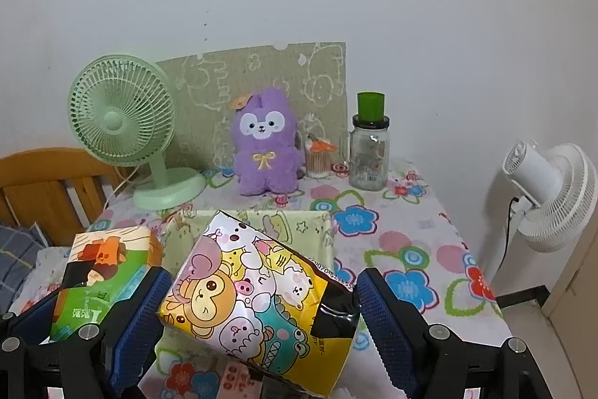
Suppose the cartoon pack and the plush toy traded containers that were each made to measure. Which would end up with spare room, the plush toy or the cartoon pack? the cartoon pack
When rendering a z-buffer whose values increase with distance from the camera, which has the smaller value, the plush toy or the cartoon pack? the cartoon pack
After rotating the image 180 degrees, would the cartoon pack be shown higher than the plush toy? yes
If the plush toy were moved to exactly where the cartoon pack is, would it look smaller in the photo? no
